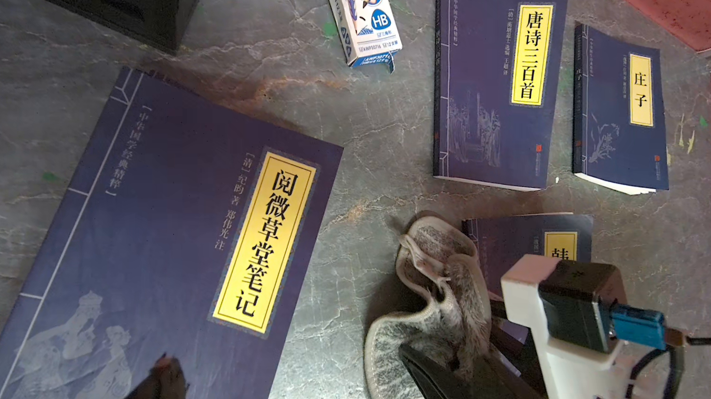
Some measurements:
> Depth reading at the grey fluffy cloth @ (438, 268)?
27.3 cm
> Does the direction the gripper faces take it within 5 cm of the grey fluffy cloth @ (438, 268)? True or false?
false
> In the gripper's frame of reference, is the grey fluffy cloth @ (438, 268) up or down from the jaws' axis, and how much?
down 9.0 cm
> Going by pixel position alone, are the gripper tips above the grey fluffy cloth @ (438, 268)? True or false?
false
